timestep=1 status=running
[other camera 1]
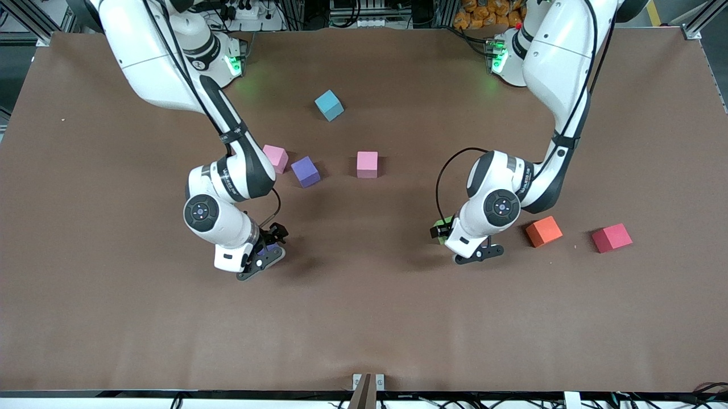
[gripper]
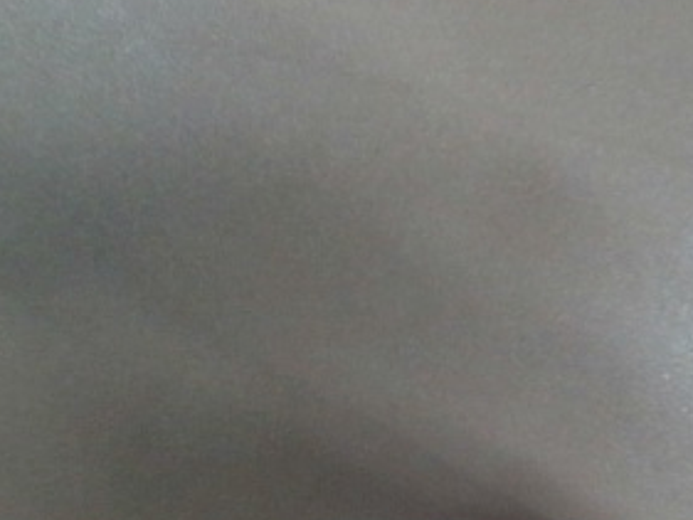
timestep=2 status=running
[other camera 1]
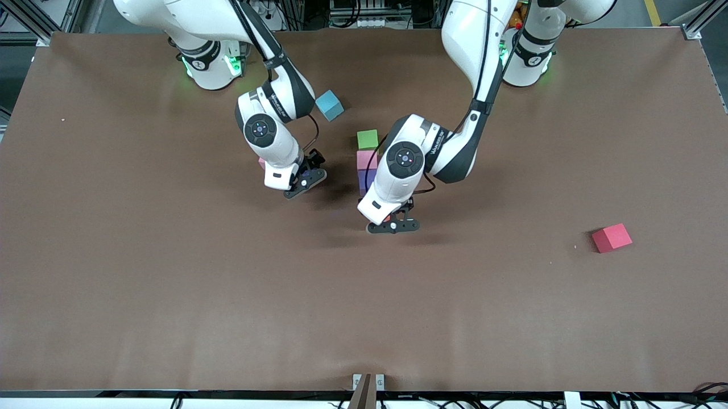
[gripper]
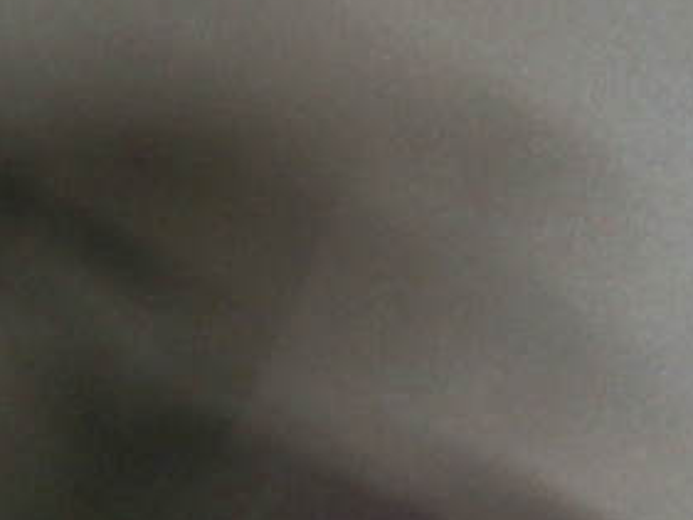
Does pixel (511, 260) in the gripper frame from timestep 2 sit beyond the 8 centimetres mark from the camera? yes
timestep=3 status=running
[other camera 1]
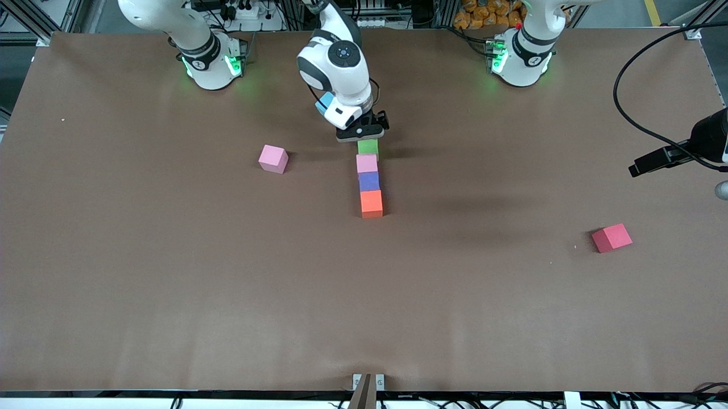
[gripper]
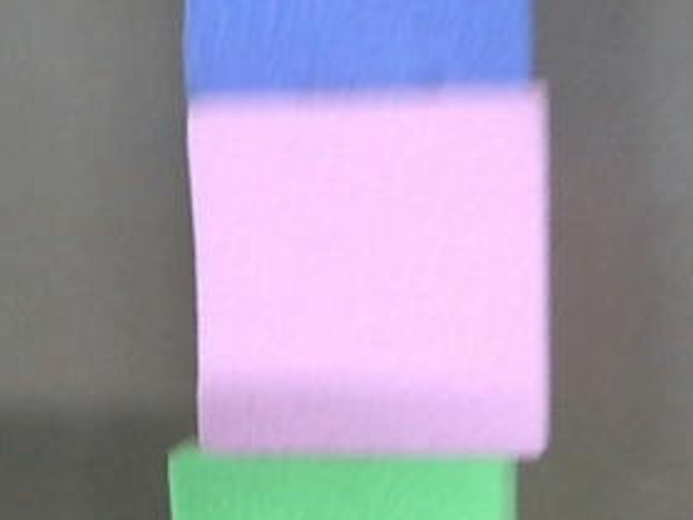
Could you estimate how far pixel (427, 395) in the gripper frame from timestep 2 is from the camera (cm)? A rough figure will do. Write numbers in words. seventeen centimetres
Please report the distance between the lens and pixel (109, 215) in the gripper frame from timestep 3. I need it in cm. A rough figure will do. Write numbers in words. twenty-four centimetres
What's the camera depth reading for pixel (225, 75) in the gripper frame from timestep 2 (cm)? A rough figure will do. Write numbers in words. eighteen centimetres
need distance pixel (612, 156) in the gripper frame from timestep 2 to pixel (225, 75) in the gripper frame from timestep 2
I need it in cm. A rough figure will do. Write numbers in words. seven centimetres
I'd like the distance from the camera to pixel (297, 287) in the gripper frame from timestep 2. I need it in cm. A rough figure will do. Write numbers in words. eighteen centimetres
